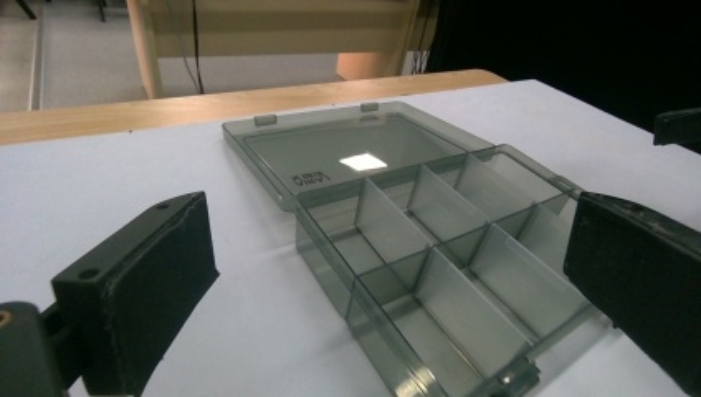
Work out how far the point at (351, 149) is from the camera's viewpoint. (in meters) 0.332 meters.
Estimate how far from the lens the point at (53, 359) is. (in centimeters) 4.7 centimeters.
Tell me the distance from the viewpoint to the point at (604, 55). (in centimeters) 94.0 centimeters.
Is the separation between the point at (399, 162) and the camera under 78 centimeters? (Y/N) Y.
